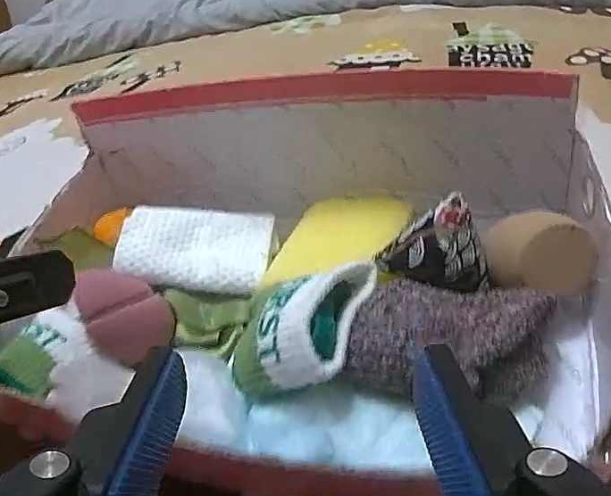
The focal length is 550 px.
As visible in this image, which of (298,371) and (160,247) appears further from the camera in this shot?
(160,247)

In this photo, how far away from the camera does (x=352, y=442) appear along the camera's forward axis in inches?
6.96

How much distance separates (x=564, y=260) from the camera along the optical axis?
202 millimetres

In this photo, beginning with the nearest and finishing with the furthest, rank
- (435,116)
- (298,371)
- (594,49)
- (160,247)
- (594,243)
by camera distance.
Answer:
(298,371) → (594,243) → (435,116) → (160,247) → (594,49)

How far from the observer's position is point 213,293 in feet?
0.867

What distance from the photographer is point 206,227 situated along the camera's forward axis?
281mm

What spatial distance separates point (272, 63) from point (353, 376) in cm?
55.6

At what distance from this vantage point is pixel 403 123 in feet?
0.828

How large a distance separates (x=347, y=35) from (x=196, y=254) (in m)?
0.554

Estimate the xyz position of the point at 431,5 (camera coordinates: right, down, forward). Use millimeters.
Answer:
(202, -385, 801)

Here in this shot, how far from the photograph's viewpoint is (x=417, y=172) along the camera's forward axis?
271 millimetres

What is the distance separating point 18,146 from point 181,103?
42.1cm

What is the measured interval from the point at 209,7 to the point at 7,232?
2.276ft

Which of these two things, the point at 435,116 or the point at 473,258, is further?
the point at 435,116

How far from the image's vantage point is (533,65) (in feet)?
1.727

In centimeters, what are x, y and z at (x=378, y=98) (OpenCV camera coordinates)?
(3.4, -6.9, 24.6)

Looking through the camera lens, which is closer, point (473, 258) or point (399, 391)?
point (399, 391)

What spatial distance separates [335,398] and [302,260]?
80 millimetres

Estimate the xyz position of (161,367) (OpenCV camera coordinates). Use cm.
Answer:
(-2.9, 2.5, 10.8)

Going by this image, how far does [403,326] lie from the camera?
186 mm

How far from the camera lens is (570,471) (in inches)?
2.90

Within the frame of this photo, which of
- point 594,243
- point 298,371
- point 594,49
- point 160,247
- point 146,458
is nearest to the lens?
point 146,458

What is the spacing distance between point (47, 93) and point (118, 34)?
226mm
